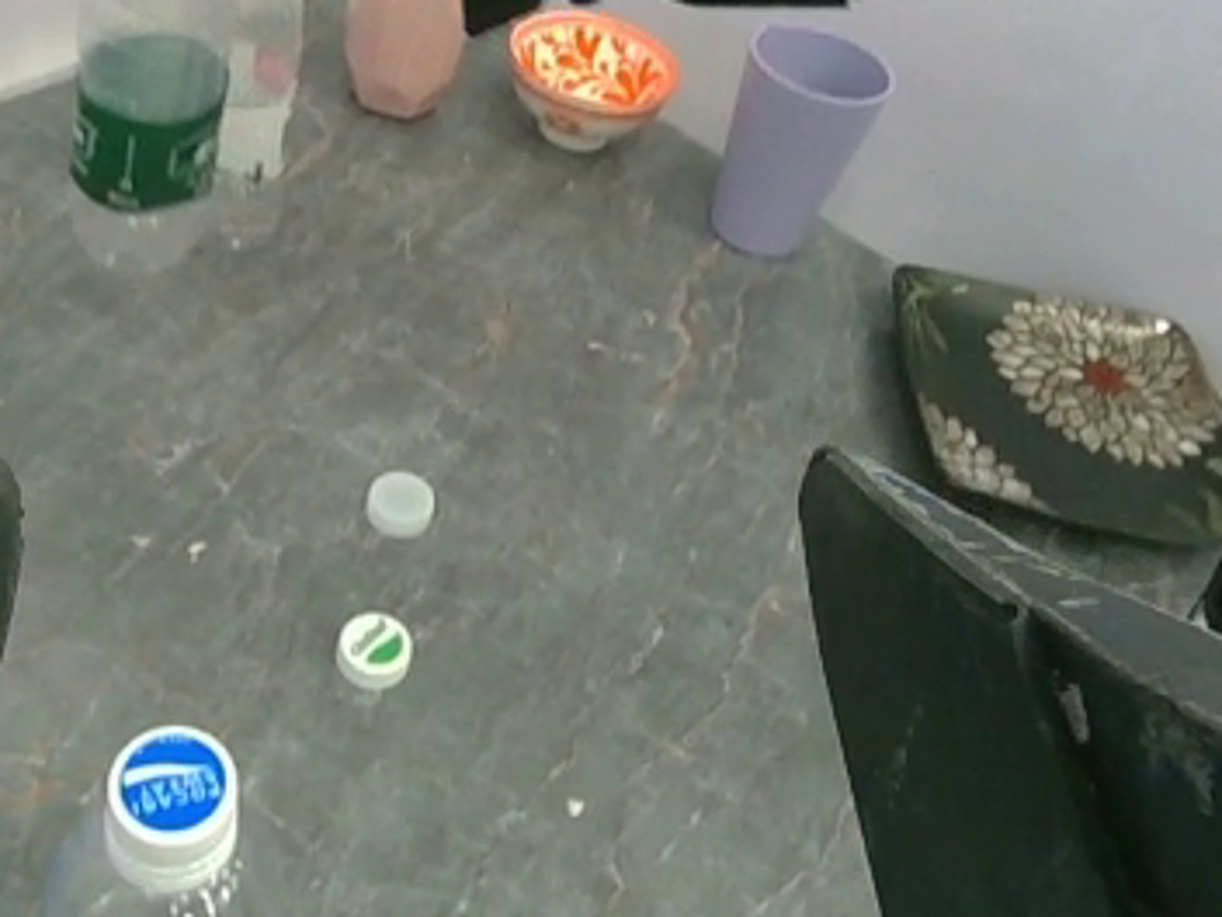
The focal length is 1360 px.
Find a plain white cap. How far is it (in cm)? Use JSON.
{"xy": [400, 505], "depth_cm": 65.6}
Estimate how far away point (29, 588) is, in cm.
59.4
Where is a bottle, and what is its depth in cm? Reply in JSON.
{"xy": [164, 904], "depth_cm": 32.0}
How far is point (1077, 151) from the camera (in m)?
0.835
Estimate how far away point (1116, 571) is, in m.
0.711
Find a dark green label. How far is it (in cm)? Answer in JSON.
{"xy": [154, 92], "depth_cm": 56.5}
